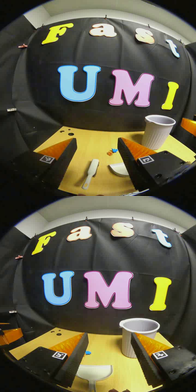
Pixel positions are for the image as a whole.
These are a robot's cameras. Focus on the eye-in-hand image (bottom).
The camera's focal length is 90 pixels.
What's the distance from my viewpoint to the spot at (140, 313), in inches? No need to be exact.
23 inches
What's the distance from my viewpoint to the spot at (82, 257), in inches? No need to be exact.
23 inches
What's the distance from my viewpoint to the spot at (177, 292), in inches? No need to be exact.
20 inches
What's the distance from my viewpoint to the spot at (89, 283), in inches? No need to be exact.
23 inches
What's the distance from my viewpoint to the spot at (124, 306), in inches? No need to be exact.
23 inches
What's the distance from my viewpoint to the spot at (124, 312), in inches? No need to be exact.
23 inches
